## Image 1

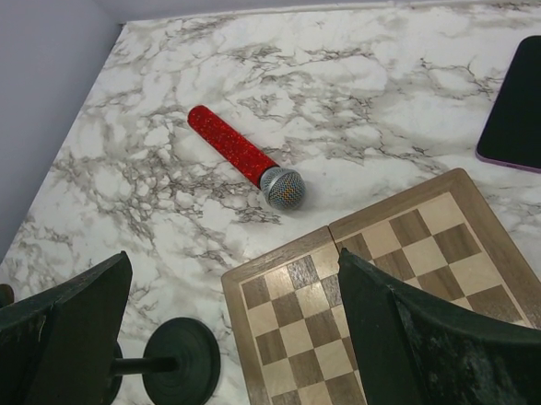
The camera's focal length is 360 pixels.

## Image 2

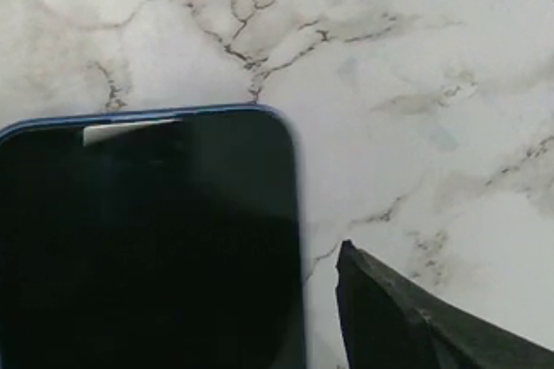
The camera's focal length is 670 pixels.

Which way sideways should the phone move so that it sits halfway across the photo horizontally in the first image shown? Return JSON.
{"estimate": "left"}

